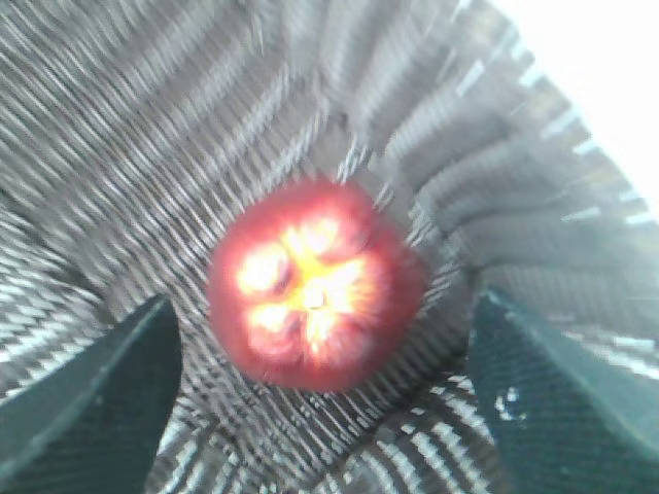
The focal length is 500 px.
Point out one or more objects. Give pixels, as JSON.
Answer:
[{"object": "apple", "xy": [314, 283]}]

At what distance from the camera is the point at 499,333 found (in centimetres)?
10.3

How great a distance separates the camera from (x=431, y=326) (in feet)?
0.620

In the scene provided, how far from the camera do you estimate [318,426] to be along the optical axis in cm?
19.5

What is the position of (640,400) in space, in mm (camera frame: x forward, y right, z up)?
(76, 46, -26)

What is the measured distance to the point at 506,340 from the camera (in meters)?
0.101

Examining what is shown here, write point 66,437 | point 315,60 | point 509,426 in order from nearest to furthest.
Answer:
1. point 66,437
2. point 509,426
3. point 315,60

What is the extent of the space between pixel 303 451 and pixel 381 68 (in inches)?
5.67

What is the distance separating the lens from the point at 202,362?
0.194 metres

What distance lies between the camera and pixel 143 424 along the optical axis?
99 millimetres

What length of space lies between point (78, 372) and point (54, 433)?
0.017 metres

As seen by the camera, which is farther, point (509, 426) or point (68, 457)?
point (509, 426)

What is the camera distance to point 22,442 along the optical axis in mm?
66

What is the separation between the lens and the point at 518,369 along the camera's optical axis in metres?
0.096

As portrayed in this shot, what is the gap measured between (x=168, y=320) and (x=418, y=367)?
11.0cm

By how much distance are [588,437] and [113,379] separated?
0.075 m

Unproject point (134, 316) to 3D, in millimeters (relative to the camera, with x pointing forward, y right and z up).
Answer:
(104, -41, -18)

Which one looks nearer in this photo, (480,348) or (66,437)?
(66,437)
